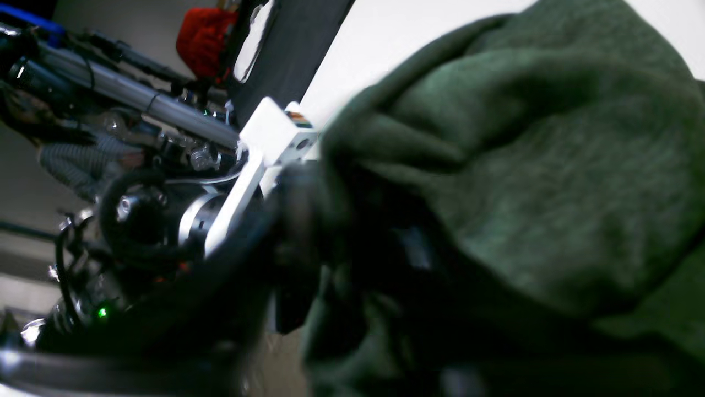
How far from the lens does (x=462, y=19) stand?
23.6 centimetres
